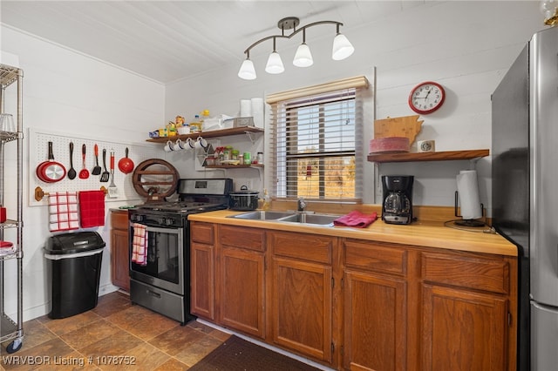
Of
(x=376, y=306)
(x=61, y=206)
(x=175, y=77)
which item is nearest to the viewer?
(x=376, y=306)

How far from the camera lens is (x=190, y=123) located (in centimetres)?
320

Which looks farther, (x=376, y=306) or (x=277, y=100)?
(x=277, y=100)

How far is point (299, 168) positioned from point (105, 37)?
209 cm

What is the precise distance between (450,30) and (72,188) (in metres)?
3.45

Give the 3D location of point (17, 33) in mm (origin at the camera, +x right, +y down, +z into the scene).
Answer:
(-2171, -1265, 2266)

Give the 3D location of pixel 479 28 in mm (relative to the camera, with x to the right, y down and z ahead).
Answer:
(1339, -1053, 1824)

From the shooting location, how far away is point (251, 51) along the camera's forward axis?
2.68m

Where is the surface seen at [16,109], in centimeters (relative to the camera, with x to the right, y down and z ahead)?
(-217, -63, 225)

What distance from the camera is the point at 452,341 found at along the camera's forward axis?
1327mm

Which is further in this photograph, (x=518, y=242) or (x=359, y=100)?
(x=359, y=100)

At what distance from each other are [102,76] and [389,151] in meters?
2.94

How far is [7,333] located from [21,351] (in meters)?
0.22

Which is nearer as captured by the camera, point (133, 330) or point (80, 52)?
point (133, 330)

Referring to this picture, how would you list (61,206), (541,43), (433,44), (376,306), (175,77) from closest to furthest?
(541,43)
(376,306)
(433,44)
(61,206)
(175,77)

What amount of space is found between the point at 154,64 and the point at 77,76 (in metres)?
0.73

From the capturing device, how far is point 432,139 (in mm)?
1965

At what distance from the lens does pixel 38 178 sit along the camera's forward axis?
239 cm

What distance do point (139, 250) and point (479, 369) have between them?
98.5 inches

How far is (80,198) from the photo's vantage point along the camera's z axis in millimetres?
2609

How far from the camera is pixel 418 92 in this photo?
78.5 inches

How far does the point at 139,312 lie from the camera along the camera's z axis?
2479 mm

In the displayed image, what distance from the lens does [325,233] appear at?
1642 millimetres
